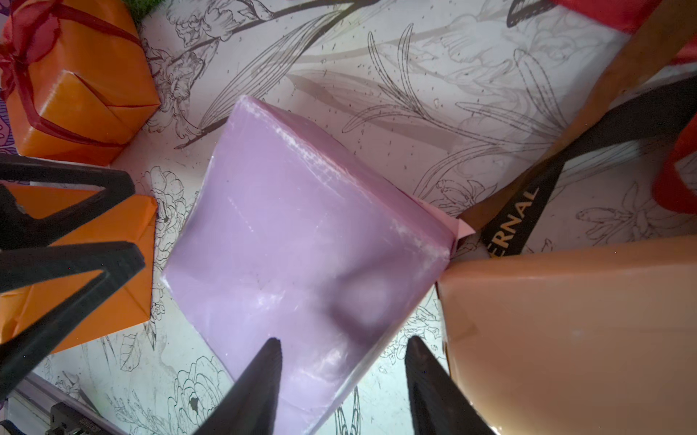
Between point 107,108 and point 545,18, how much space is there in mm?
380

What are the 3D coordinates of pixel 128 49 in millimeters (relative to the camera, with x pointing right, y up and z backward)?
(-239, 170, -272)

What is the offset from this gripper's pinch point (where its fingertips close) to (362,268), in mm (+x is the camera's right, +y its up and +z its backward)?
(8, 28, -12)

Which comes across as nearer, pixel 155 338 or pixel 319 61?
pixel 319 61

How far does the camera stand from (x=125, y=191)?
0.557 feet

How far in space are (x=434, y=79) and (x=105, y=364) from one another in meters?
0.50

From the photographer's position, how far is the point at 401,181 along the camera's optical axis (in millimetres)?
177

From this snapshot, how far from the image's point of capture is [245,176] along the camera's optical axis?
0.13 meters

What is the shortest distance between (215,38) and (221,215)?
21.5 cm

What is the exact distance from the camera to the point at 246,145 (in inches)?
5.15

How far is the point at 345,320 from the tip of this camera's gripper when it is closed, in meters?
0.02

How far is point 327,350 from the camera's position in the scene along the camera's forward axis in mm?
114

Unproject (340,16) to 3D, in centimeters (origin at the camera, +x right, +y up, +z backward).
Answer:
(-0.1, 14.9, -19.9)

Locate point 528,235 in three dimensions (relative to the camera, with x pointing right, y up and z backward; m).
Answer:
(0.112, -0.012, -0.147)

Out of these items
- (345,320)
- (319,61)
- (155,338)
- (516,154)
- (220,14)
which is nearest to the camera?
(345,320)

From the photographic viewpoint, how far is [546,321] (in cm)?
9.0

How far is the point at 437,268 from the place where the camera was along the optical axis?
0.318 feet

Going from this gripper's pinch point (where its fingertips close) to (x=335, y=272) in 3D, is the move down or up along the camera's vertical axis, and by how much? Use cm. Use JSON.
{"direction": "up", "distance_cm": 2.5}

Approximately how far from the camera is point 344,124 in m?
0.20

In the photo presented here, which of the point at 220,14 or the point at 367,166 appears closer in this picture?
the point at 367,166

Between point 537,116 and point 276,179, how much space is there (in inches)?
6.16

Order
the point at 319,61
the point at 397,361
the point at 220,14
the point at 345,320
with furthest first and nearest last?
the point at 220,14
the point at 319,61
the point at 397,361
the point at 345,320

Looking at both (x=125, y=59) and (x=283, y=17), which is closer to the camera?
(x=283, y=17)

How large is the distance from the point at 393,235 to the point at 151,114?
0.33m

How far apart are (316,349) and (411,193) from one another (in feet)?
0.37

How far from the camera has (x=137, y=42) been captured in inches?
11.25

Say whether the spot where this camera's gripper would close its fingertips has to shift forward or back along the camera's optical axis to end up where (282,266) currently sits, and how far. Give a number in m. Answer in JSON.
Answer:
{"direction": "forward", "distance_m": 0.028}
